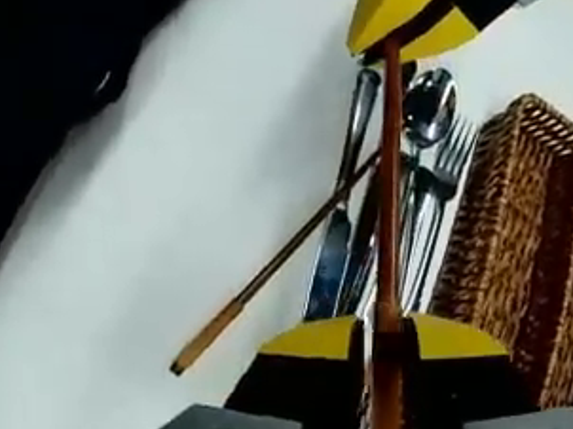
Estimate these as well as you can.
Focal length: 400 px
Depth estimate for the spot at pixel (x=277, y=80), please.
A) 14.2 centimetres
B) 7.3 centimetres
C) 27.8 centimetres
C
Depth reading at the spot at pixel (x=200, y=380)?
A) 46.7 centimetres
B) 22.6 centimetres
C) 10.9 centimetres
D) 5.3 centimetres
B
How far is the spot at pixel (x=118, y=327) from me, looking through this camera?
A) 2.3 centimetres
B) 22.2 centimetres
C) 4.9 centimetres
D) 10.4 centimetres
B
How far is the spot at pixel (x=374, y=162) from where the picture was taken?
A) 28.0 centimetres
B) 47.3 centimetres
C) 79.9 centimetres
A
